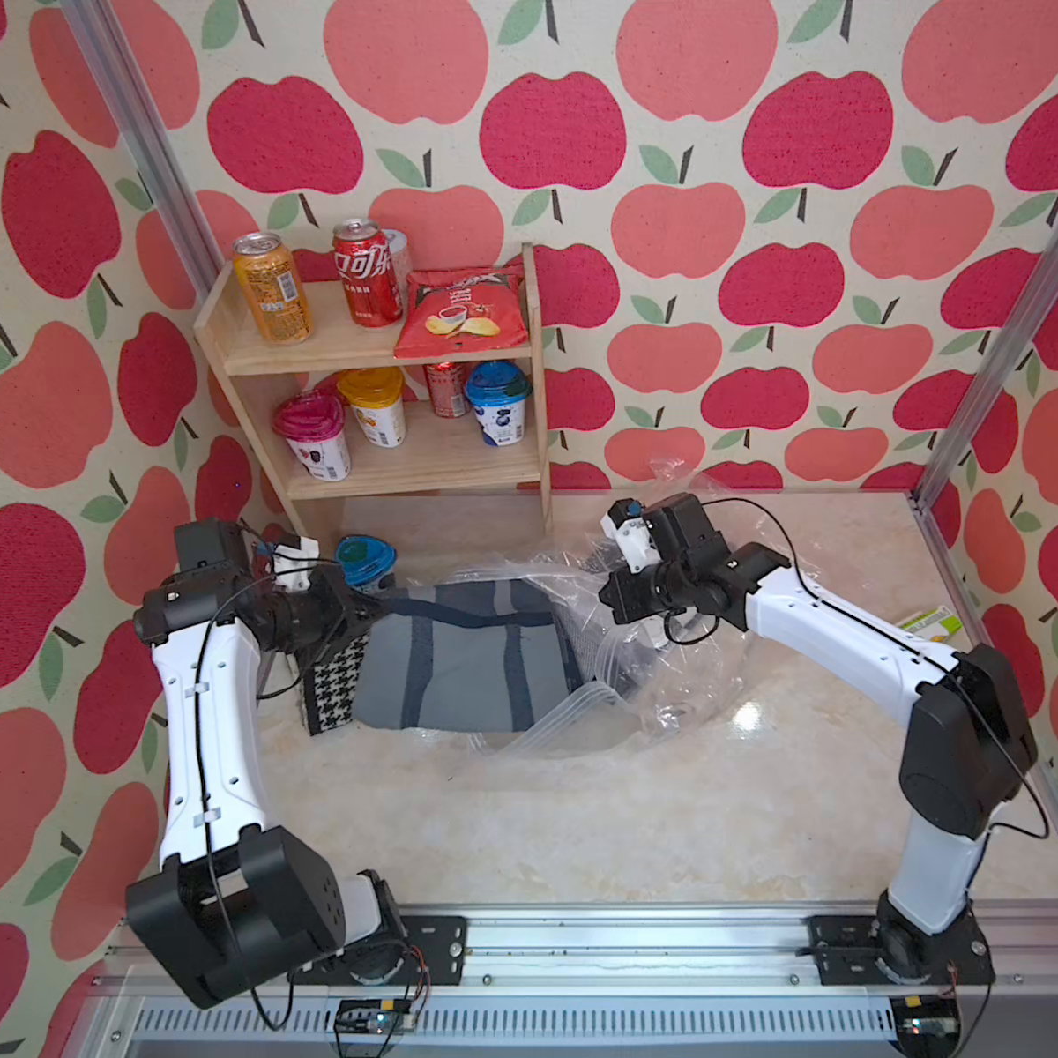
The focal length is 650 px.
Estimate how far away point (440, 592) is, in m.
0.81
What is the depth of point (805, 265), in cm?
94.8
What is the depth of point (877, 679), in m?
0.52
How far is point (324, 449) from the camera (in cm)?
89.3
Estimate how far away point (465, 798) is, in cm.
87.5
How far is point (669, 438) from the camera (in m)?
1.18
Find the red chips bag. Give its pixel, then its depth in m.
(481, 306), 0.788 m
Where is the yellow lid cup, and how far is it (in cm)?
(376, 396), 92.7 cm
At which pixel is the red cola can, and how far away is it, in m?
(361, 250), 0.749 m
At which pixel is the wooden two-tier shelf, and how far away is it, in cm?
(335, 413), 89.8 cm
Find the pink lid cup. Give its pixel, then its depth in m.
(314, 423), 0.877 m
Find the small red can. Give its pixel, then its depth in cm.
(444, 380), 97.6 cm
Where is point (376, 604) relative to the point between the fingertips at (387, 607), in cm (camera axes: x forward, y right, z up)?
-1.6, -0.8, 0.5
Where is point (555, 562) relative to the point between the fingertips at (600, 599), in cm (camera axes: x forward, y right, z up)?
1.4, -6.1, 5.0
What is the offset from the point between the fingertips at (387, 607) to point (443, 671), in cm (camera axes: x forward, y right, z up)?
1.9, 6.1, -7.8
